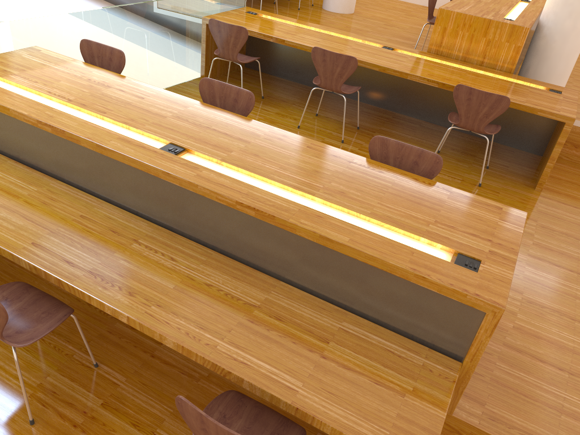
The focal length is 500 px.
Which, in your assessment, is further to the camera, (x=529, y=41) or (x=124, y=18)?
(x=529, y=41)

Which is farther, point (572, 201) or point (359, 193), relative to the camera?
point (572, 201)

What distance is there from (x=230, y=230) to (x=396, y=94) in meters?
3.12

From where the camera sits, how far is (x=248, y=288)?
83.2 inches

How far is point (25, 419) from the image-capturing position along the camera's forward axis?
84.5 inches

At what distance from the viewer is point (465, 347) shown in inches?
74.6

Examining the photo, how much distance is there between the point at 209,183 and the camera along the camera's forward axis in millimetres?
2169

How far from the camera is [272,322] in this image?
1.97m

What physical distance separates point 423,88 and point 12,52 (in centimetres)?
332

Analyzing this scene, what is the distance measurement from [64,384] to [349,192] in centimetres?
158

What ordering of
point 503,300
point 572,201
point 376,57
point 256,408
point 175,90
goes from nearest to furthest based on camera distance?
point 503,300 → point 256,408 → point 572,201 → point 376,57 → point 175,90

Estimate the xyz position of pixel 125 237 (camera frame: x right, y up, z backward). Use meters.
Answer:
(-0.75, -0.09, -2.29)

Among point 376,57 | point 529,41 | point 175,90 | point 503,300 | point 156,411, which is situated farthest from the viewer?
point 529,41

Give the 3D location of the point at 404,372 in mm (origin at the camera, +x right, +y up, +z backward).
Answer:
(419, -569, -1844)

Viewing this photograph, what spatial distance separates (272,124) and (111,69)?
4.61 ft

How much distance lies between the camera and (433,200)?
2294mm

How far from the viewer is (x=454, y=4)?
4511mm

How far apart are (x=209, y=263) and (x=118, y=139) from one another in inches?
30.2

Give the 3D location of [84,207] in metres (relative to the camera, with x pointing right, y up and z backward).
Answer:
(-1.00, 0.05, -2.45)

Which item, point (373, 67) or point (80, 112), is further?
point (373, 67)

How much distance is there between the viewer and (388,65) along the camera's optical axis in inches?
158

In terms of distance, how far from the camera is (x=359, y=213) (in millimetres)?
2120

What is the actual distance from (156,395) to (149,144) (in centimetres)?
119
